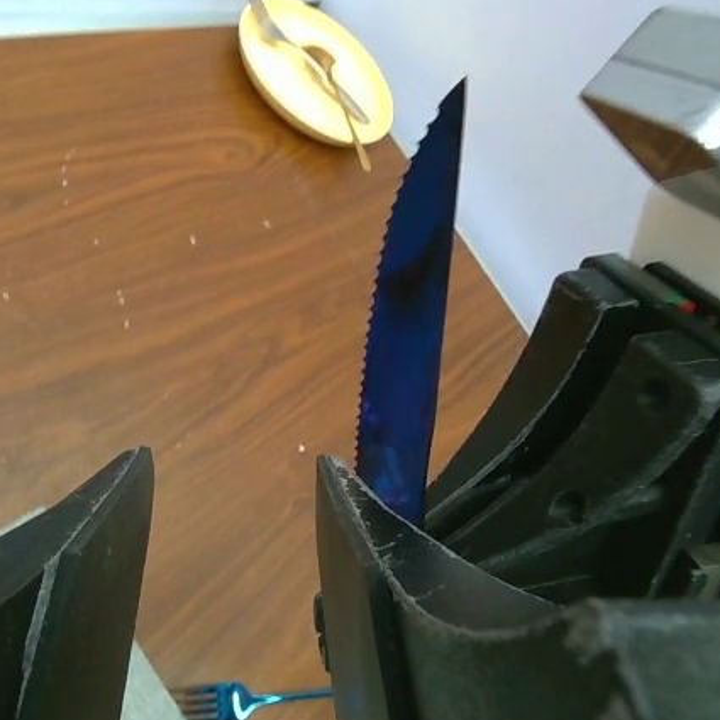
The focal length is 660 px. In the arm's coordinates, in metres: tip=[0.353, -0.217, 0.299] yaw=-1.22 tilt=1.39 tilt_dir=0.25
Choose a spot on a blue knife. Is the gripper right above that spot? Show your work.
Blue knife: at (402, 361)
Going straight down, the gripper lands at: (3, 627)
Error right in the image ≈ 0.022 m
Error up in the image ≈ 0.016 m
Image right, in the arm's axes = (cos(yaw), sin(yaw)) = (cos(-1.22), sin(-1.22)) = (0.344, -0.939)
Image up, in the arm's axes = (-sin(yaw), cos(yaw)) = (0.939, 0.344)
Move = error right * image right + error up * image up = 0.022 * (0.344, -0.939) + 0.016 * (0.939, 0.344) = (0.023, -0.015) m
Goal = tip + move = (0.353, -0.217) + (0.023, -0.015) = (0.376, -0.232) m
Distance to move = sqrt(0.023^2 + (-0.015)^2) = 0.027 m
Lined up (within 0.02 m)? 0.027 >= 0.02, so no
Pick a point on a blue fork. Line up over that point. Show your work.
Blue fork: at (217, 703)
Going straight down, the gripper lands at: (3, 627)
Error right in the image ≈ 0.133 m
Error up in the image ≈ -0.036 m
Image right, in the arm's axes = (cos(yaw), sin(yaw)) = (cos(-1.22), sin(-1.22)) = (0.344, -0.939)
Image up, in the arm's axes = (-sin(yaw), cos(yaw)) = (0.939, 0.344)
Move = error right * image right + error up * image up = 0.133 * (0.344, -0.939) + (-0.036) * (0.939, 0.344) = (0.012, -0.137) m
Goal = tip + move = (0.353, -0.217) + (0.012, -0.137) = (0.365, -0.354) m
Distance to move = sqrt(0.012^2 + (-0.137)^2) = 0.138 m
Lined up already (within 0.02 m)? 0.138 >= 0.02, so no
